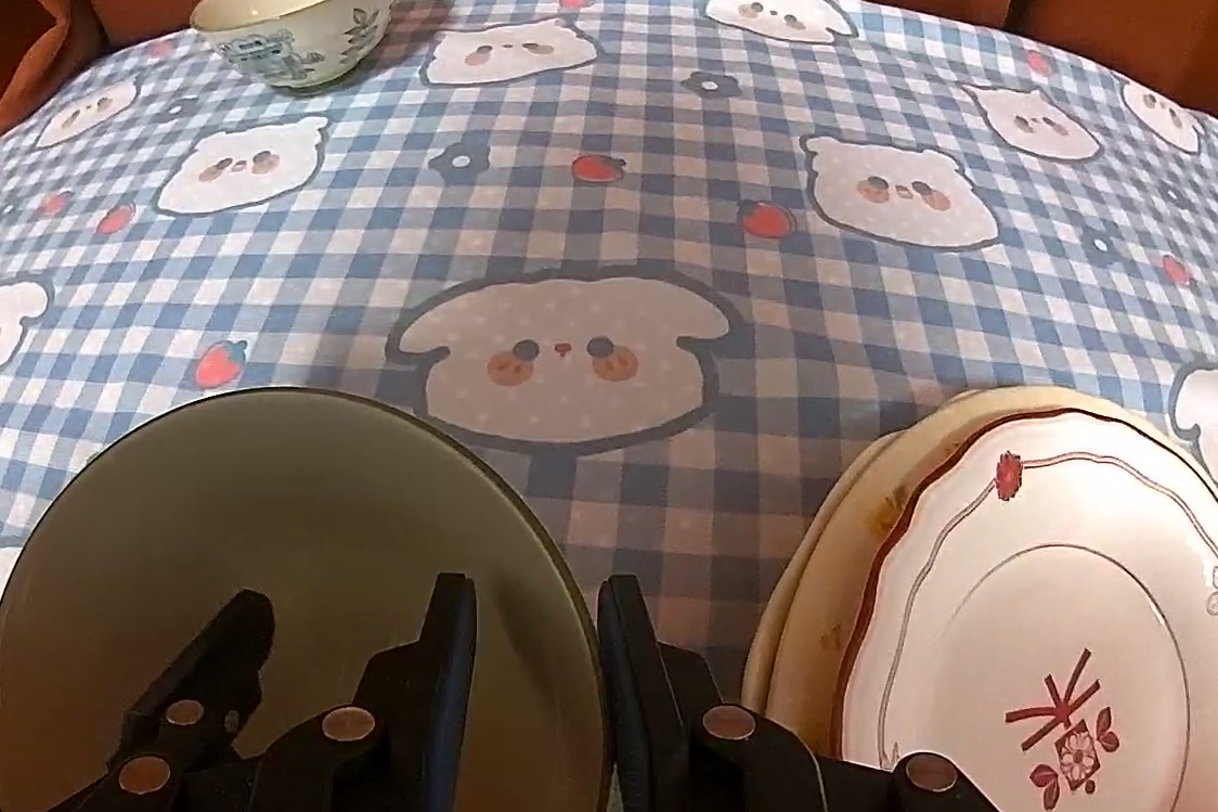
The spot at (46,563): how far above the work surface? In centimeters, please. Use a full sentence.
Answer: Relative to the work surface, the height of the spot at (46,563) is 8.9 cm.
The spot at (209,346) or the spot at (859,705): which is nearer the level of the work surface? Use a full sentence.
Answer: Of the spot at (209,346) and the spot at (859,705), the spot at (209,346) is lower.
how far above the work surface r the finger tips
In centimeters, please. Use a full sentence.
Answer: The fingertips are 6.0 cm off the work surface.
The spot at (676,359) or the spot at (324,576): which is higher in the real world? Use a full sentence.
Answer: Of the spot at (676,359) and the spot at (324,576), the spot at (324,576) is higher.
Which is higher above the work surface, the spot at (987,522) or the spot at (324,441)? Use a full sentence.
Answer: Of the spot at (987,522) and the spot at (324,441), the spot at (324,441) is higher.
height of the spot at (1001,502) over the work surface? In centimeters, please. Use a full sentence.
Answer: Relative to the work surface, the height of the spot at (1001,502) is 4.7 cm.
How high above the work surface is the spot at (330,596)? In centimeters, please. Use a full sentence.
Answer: Measured up from the work surface, the spot at (330,596) is at 5.3 cm.
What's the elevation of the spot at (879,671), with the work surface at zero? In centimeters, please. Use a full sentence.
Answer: Measured up from the work surface, the spot at (879,671) is at 5.2 cm.
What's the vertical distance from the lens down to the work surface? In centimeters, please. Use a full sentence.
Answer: The camera is 19.1 cm above the work surface.
